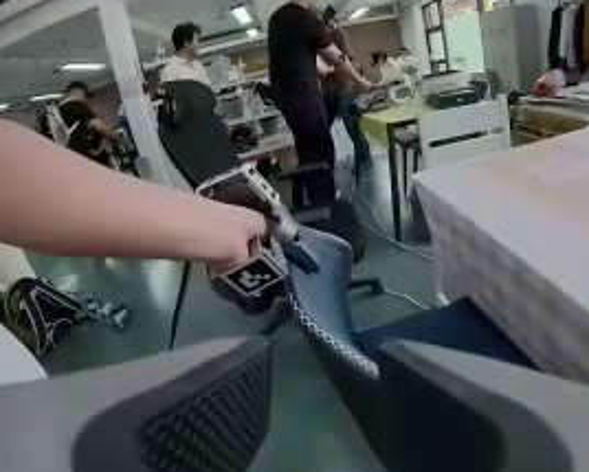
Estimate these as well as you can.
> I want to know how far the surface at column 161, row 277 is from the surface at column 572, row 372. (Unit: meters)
2.31
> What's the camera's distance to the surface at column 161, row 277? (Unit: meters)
2.28
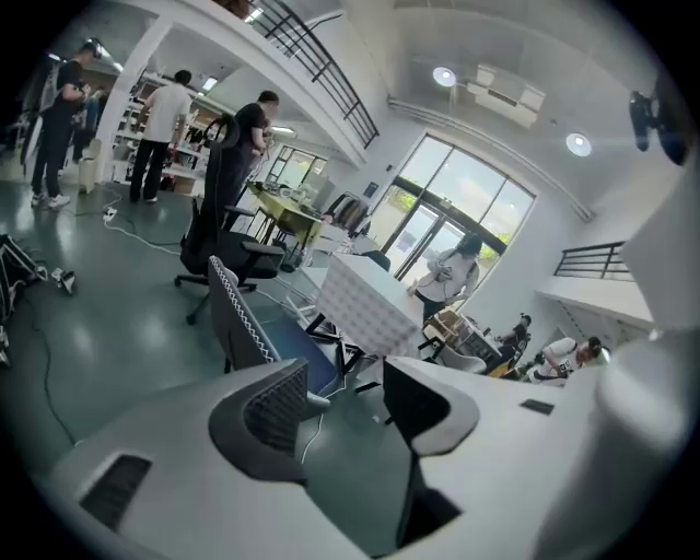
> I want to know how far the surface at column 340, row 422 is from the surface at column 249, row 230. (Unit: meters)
2.70
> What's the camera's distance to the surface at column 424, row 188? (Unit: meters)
3.91
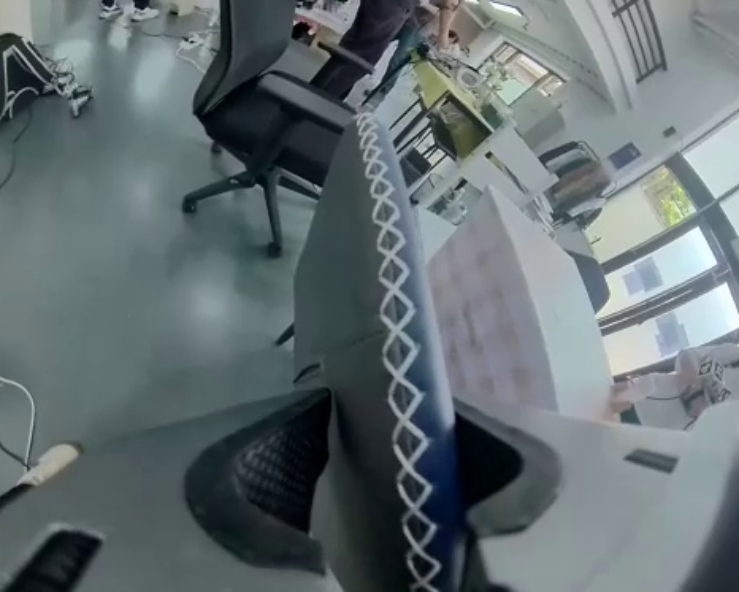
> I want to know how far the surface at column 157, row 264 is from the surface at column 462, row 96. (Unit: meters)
1.57
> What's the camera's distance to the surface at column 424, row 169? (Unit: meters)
1.33
